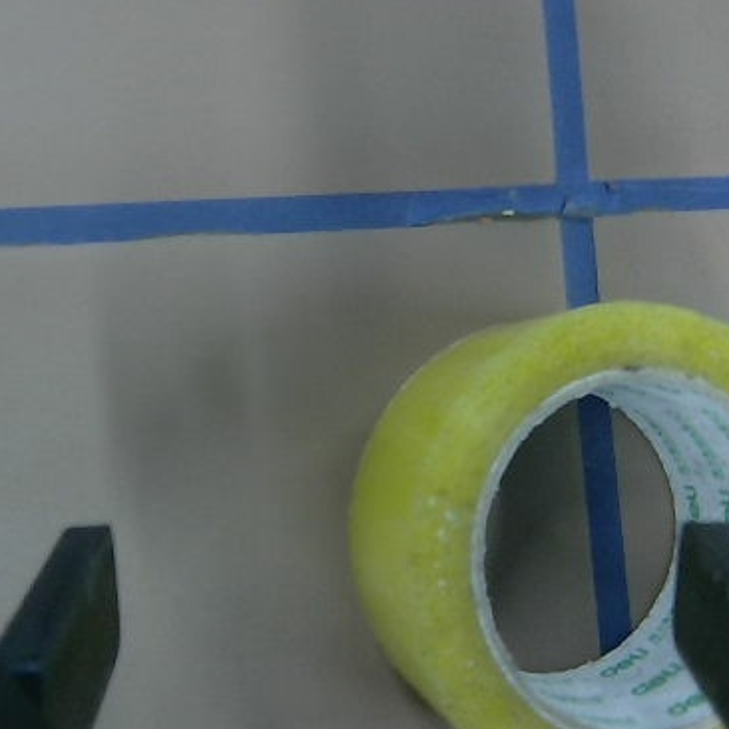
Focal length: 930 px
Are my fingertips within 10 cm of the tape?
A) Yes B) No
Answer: A)
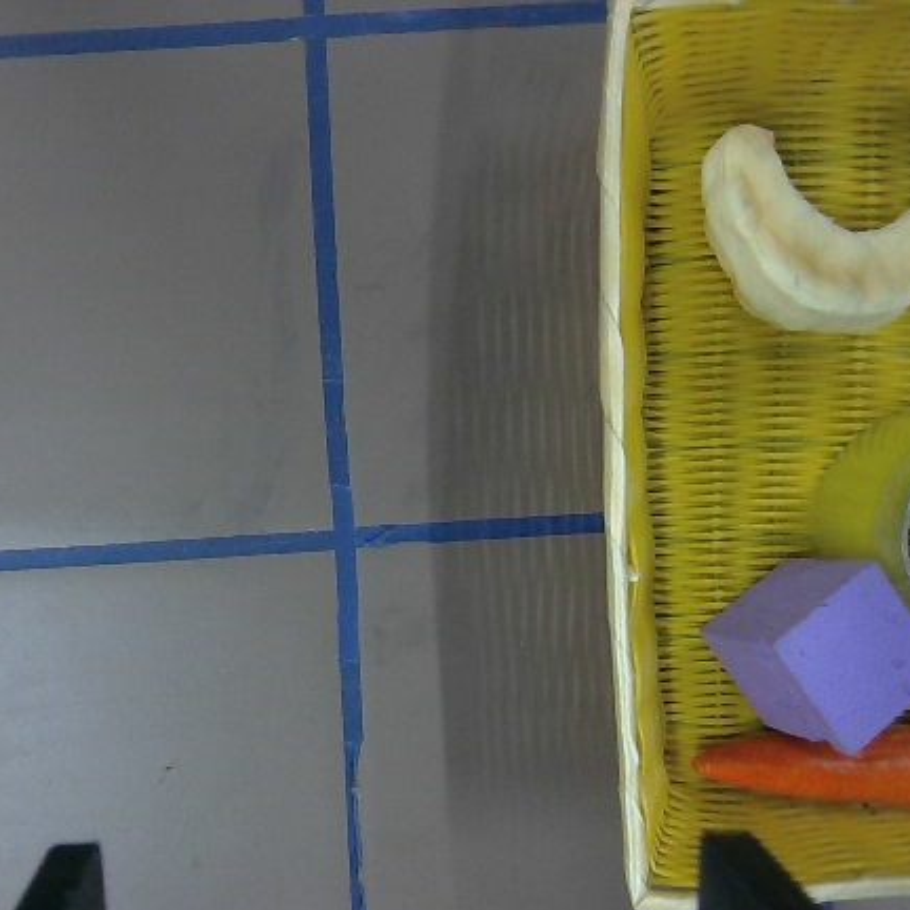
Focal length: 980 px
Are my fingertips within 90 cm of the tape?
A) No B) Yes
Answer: B)
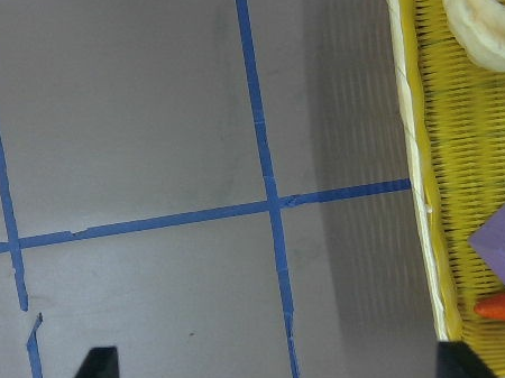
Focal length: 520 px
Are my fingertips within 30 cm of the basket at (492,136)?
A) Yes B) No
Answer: B)
